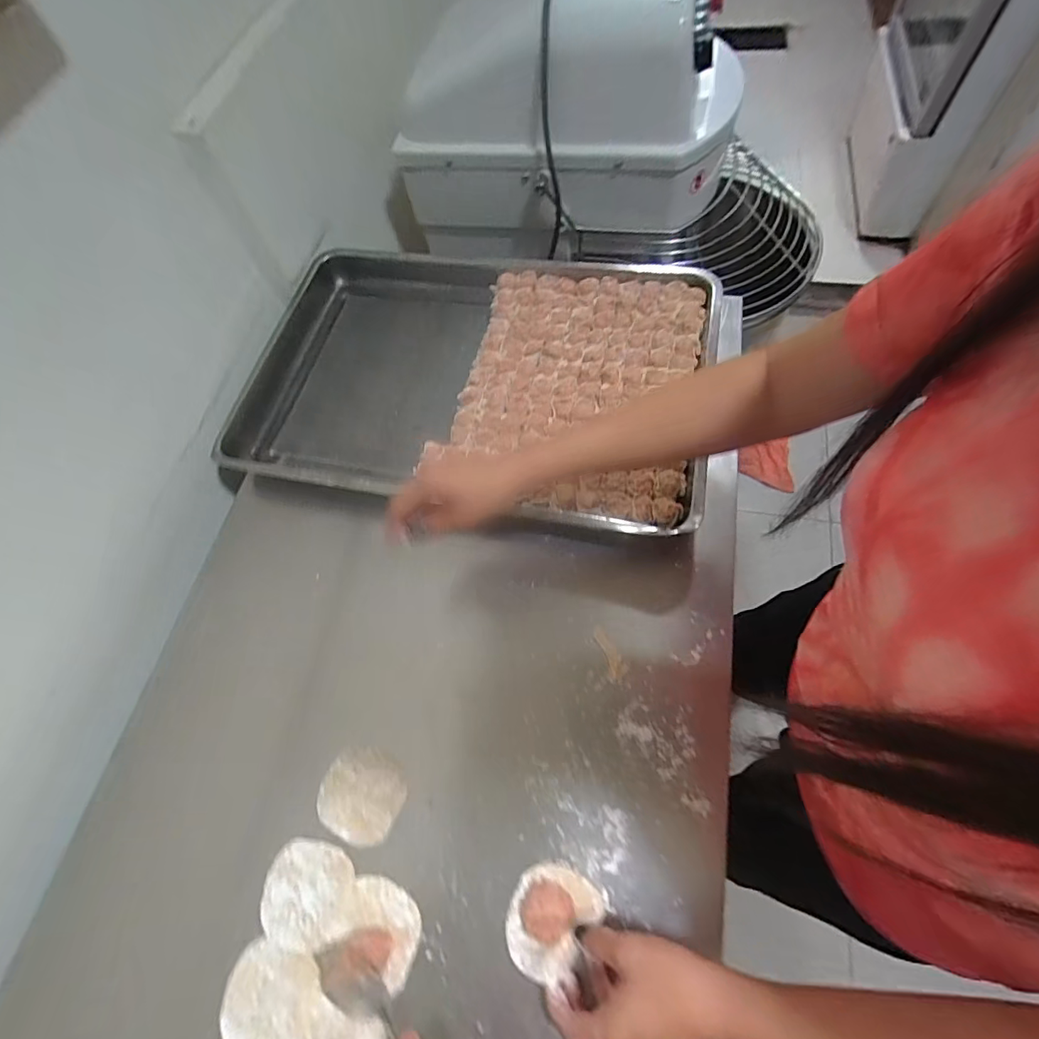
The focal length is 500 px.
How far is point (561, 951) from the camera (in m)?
0.402
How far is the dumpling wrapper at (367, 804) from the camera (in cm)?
47.8
